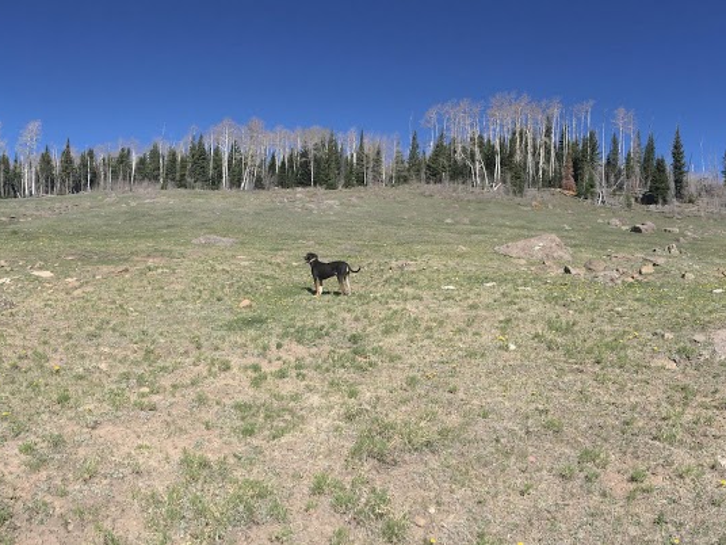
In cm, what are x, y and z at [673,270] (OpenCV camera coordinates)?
(1133, -8, 3768)

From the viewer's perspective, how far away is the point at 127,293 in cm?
2494

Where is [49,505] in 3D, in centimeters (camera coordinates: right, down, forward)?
(-412, 310, 1078)

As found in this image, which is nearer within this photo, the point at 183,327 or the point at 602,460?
the point at 602,460

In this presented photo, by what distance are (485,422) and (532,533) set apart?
3.55 m

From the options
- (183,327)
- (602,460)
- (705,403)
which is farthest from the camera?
(183,327)

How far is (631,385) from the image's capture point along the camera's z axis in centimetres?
1766

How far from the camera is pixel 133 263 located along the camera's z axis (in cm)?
3218

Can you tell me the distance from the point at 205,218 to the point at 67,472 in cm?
5502

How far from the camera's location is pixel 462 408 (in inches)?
619

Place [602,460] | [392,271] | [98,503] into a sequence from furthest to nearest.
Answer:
1. [392,271]
2. [602,460]
3. [98,503]

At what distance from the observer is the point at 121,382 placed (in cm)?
1601

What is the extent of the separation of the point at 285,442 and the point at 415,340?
7.23 meters

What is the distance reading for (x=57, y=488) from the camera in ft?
36.9

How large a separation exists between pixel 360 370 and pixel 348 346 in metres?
2.04

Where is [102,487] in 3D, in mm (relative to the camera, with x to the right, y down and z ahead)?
(-3597, 2988, 11449)

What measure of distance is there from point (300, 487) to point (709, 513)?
5.15 m

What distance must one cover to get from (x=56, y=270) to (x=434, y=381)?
17.6 metres

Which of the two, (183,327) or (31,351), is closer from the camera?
(31,351)

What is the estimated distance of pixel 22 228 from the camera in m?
55.5

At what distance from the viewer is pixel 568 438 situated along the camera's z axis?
14723 mm

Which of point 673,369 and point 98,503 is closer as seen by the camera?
point 98,503

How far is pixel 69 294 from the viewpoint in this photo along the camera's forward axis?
24.3 meters
